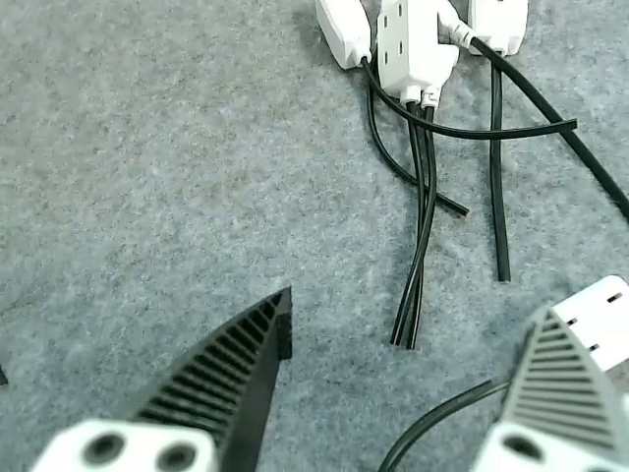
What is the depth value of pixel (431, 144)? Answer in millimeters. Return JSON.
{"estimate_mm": 213}
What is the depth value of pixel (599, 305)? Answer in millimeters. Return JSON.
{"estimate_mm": 169}
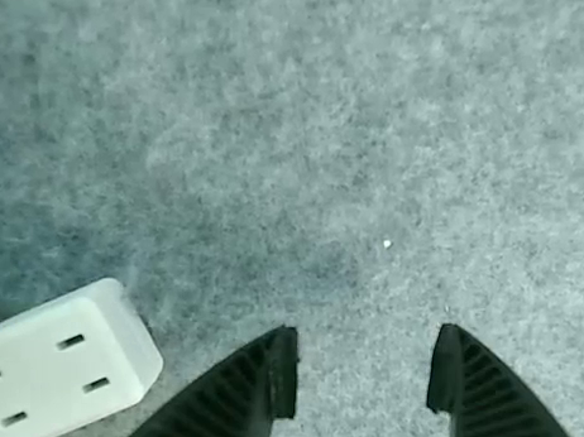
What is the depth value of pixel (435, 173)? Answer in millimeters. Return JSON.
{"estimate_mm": 141}
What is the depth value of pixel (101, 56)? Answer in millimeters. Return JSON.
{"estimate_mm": 141}
